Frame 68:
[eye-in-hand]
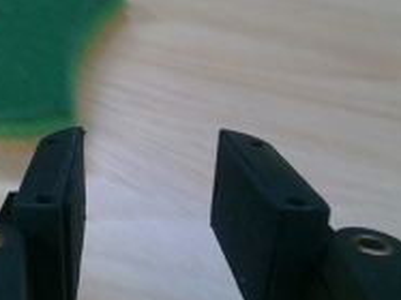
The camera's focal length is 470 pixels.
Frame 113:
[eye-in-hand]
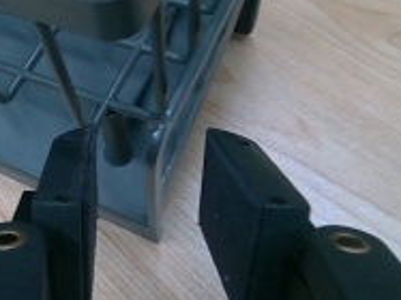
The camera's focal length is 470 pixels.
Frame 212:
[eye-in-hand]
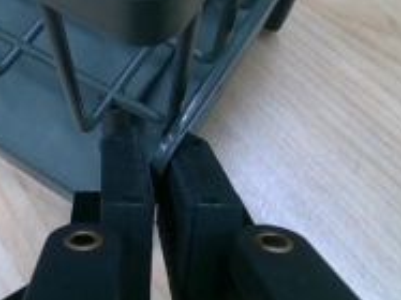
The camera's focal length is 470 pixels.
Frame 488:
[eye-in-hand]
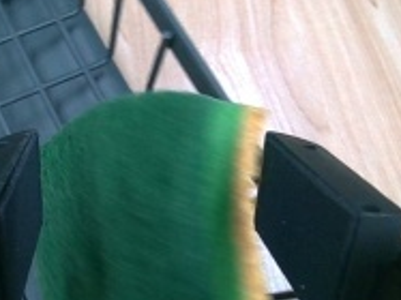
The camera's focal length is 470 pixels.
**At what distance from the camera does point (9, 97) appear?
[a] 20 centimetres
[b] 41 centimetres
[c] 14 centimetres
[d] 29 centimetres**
a

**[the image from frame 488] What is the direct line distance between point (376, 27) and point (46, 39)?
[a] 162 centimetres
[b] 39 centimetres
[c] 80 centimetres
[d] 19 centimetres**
d

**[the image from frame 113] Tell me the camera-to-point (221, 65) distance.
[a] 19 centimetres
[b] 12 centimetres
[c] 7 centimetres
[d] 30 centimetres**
a

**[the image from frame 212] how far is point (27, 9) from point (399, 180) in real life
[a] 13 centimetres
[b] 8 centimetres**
a

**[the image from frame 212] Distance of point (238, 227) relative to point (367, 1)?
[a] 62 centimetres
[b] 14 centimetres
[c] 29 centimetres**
b

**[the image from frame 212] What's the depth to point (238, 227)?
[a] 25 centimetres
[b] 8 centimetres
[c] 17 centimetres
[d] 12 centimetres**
b

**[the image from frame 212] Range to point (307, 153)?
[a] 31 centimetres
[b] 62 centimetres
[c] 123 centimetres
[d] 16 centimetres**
d

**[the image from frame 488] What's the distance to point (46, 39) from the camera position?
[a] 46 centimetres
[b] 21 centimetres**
b

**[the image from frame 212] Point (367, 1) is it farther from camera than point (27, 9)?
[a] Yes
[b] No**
a

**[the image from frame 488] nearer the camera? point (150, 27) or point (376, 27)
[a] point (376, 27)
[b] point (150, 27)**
b

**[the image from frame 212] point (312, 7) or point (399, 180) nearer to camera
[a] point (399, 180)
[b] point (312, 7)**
a

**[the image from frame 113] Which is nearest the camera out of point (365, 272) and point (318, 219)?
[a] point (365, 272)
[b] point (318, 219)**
a

